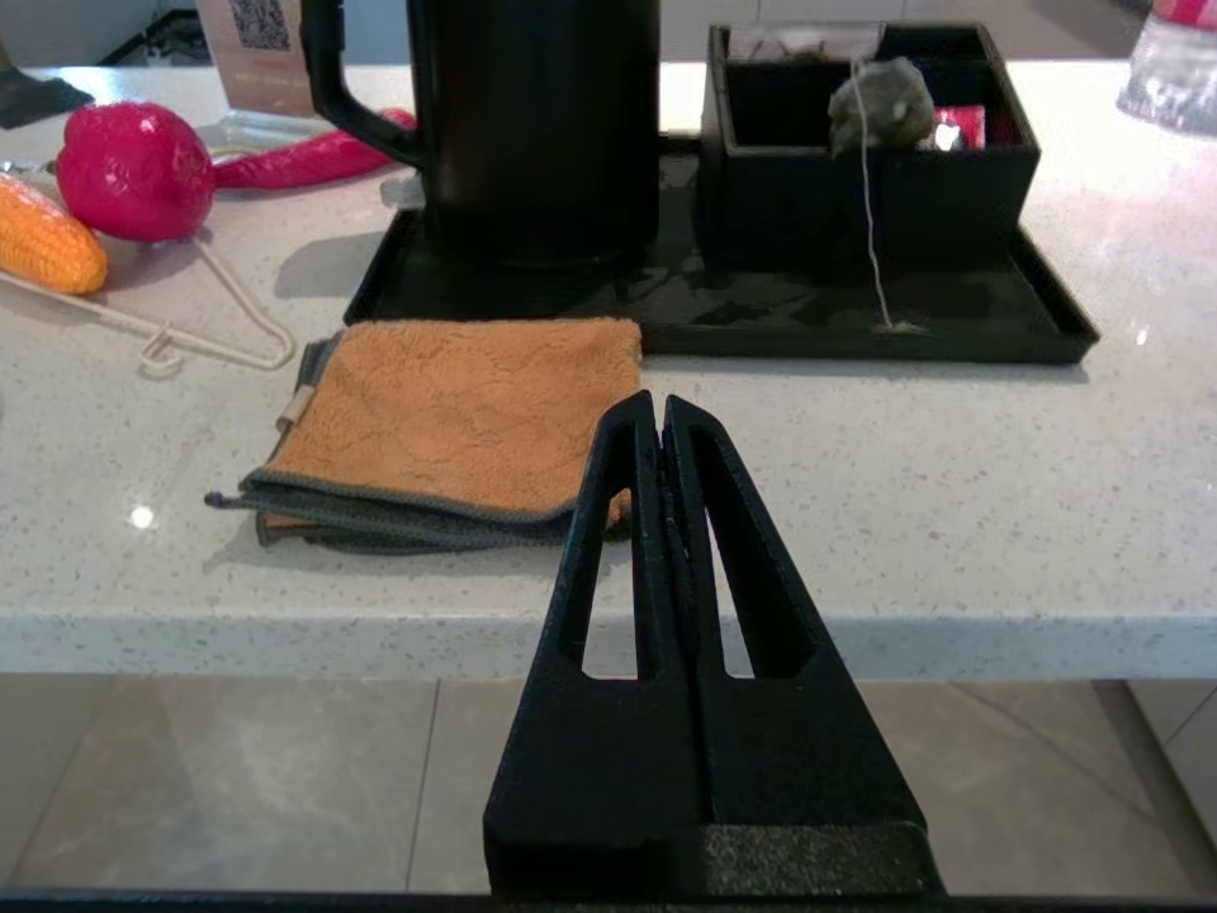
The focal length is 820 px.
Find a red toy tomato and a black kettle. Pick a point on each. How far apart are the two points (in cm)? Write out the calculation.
Red toy tomato: pixel (133, 160), depth ~ 42.4 cm
Black kettle: pixel (533, 143), depth ~ 41.9 cm
Difference across the image ~ 20.9 cm
Depth difference = 42.4 - 41.9 = 0.5 cm
Distance = sqrt(difference across the image**2 + depth difference**2) = sqrt(20.9**2 + 0.5**2) = 20.9 cm
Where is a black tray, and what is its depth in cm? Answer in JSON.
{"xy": [1000, 315], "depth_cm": 41.8}
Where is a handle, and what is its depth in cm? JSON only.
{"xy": [398, 141], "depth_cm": 44.9}
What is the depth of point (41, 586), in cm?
30.2
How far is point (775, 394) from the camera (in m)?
0.38
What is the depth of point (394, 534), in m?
0.30
